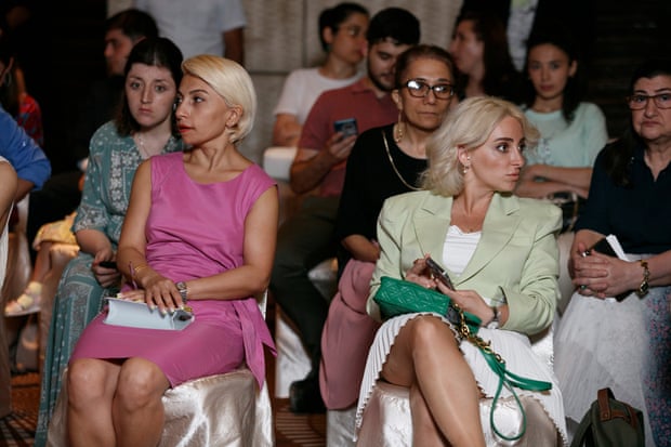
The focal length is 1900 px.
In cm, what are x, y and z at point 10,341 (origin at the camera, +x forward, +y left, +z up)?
(872, 149, -54)

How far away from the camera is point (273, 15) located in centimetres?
1109

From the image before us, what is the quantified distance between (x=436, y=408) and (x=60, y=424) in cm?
111

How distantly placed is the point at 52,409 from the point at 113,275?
0.49m

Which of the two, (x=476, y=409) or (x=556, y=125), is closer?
(x=476, y=409)

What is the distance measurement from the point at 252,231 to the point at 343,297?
1191 mm

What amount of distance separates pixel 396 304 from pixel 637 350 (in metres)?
1.36

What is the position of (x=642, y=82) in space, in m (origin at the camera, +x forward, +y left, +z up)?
(6.56, -1.06, 0.48)

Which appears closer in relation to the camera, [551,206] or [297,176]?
[551,206]

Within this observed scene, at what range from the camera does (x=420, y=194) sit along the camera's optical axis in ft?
19.5

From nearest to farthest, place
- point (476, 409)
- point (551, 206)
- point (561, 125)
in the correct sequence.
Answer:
point (476, 409)
point (551, 206)
point (561, 125)

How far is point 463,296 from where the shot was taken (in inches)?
210

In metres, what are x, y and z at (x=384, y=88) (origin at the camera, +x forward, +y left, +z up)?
(8.11, -0.21, 0.58)

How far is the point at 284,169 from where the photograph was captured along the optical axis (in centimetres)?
857

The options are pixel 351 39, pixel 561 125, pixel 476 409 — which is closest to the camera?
pixel 476 409

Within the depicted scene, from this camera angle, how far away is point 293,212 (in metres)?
8.87

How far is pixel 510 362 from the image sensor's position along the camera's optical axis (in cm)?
529

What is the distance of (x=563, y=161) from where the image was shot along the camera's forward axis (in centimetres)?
786

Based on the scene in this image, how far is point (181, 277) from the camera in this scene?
18.4ft

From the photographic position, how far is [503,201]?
5.83 metres

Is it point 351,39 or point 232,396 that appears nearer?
point 232,396

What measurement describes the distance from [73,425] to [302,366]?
109 inches

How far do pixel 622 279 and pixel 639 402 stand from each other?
0.41 metres
